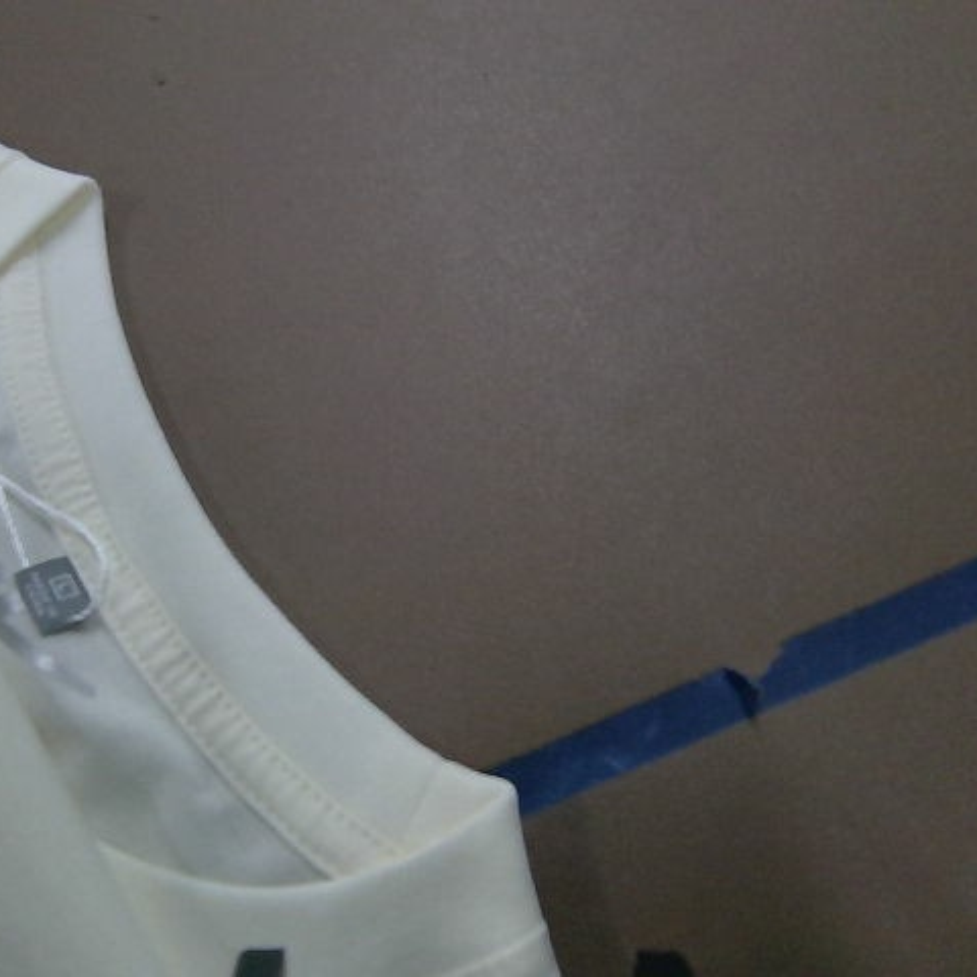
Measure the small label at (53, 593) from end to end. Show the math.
True size ≈ 1.5 cm
Edges: (39, 565), (69, 625)
Size in the image = √((69 - 39)² + (625 - 565)²) = 67 px
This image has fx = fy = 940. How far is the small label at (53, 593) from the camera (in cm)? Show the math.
Depth = focal length × true size / size in the image = 940 × 1.5 / 67 = 21.0 cm
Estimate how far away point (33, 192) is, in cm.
22.9
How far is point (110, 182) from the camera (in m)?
0.228
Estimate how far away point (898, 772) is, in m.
0.162
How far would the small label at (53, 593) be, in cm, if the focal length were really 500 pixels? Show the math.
Depth = focal length × true size / size in the image = 500 × 1.5 / 67 = 11.2 cm
